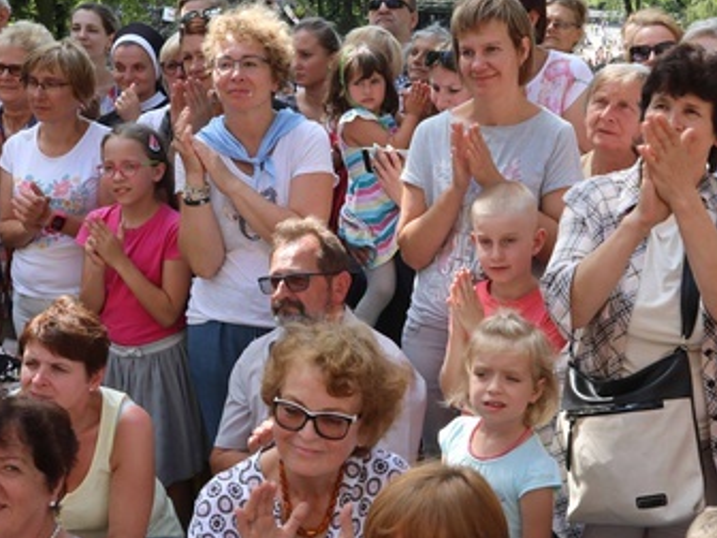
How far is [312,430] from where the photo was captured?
10.7 ft

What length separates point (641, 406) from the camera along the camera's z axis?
361 centimetres

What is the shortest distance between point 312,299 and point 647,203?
1099 mm

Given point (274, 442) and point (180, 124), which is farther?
point (180, 124)

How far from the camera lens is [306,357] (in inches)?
130

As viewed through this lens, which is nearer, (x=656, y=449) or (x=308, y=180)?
(x=656, y=449)

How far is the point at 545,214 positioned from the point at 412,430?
2.97 ft

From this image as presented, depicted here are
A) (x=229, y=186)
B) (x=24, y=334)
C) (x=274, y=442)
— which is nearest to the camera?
(x=274, y=442)

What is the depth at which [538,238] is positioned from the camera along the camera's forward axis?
439 centimetres

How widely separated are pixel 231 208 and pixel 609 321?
1760 mm

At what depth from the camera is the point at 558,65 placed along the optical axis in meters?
5.77

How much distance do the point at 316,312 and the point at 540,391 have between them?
80cm

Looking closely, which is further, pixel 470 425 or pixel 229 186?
pixel 229 186

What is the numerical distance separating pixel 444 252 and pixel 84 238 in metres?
1.50

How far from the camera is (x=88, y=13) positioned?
7669 mm

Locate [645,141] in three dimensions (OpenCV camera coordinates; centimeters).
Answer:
(78, -34, 362)

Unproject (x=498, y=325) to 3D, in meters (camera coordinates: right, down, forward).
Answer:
(0.39, 0.16, 3.73)

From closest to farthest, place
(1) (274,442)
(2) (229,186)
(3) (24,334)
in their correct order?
(1) (274,442) < (3) (24,334) < (2) (229,186)

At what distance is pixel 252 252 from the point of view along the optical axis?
497 cm

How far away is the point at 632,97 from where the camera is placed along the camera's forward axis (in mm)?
4634

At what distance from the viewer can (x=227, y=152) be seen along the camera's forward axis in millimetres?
5118

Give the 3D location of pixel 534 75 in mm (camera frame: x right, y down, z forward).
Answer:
(743, -814, 5670)

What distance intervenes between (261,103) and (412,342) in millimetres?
1130
